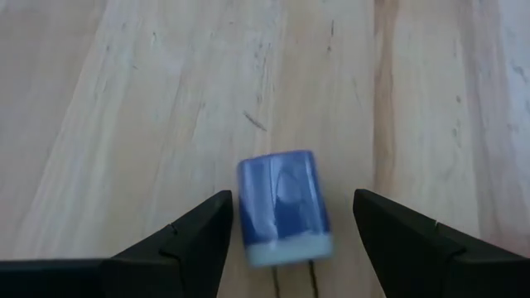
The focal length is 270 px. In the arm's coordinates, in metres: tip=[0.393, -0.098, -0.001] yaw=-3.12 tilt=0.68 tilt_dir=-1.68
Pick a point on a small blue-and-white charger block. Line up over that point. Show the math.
Small blue-and-white charger block: pixel (283, 208)
Where the gripper would land: (292, 198)
Gap right in the image ≈ -0.007 m
Gap up in the image ≈ -0.007 m
Image right, in the arm's axes = (cos(yaw), sin(yaw)) = (cos(-3.12), sin(-3.12)) = (-1.000, -0.022)
Image up, in the arm's axes = (-sin(yaw), cos(yaw)) = (0.022, -1.000)
Move = gap right × image right + gap up × image up = -0.007 × (-1.000, -0.022) + (-0.007) × (0.022, -1.000) = (0.007, 0.007) m
New position = tip + move = (0.393, -0.098) + (0.007, 0.007) = (0.400, -0.091) m
Length of the move = √(0.007² + 0.007²) = 0.010 m
Lined up before the move (within 0.02 m)? 0.010 < 0.02, so yes
